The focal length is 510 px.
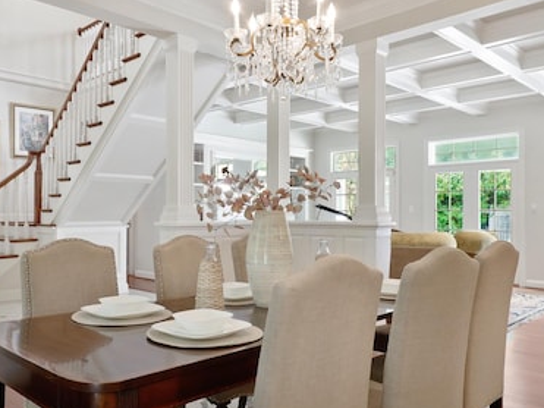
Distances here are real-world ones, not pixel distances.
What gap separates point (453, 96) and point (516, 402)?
5498mm

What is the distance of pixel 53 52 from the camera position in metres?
7.33

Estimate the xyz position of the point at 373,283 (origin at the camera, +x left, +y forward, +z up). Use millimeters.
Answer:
(-256, 1305, -204)

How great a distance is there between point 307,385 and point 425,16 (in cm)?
349

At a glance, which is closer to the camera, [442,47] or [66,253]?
[66,253]

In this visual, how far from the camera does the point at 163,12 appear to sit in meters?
4.10

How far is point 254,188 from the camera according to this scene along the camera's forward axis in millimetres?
2113

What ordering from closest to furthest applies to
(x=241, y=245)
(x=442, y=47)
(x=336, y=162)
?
(x=241, y=245) < (x=442, y=47) < (x=336, y=162)

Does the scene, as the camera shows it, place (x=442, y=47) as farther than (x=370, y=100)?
Yes

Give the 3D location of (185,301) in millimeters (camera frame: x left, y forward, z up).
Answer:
(388, 2243, -437)

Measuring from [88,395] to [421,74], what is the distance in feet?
21.2

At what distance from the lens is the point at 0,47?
6782mm

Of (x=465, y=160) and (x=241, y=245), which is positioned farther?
(x=465, y=160)

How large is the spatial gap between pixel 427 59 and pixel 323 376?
495cm

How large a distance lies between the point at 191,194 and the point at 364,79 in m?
1.74

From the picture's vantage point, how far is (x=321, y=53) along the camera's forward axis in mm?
2899

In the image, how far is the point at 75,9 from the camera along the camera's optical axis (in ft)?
12.1

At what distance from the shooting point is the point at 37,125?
7.15 metres

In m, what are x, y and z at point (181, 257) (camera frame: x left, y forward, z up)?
(0.45, 2.49, -0.27)

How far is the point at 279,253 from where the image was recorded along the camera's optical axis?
2031mm

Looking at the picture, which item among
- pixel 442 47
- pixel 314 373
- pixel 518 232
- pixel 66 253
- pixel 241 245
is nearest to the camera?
pixel 314 373

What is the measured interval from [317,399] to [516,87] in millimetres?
6978

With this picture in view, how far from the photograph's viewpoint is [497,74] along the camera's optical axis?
19.9ft
